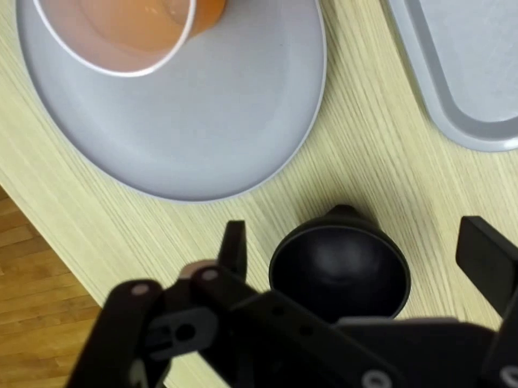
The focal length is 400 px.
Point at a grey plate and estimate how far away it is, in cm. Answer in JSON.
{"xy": [231, 134], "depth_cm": 35.8}
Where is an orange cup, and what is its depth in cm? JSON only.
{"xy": [129, 32], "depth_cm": 25.4}
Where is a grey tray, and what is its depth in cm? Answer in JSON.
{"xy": [441, 108], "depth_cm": 30.4}
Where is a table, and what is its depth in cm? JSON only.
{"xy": [113, 231], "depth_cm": 43.7}
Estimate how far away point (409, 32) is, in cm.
28.8
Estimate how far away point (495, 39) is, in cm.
28.9
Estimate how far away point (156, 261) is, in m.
0.444
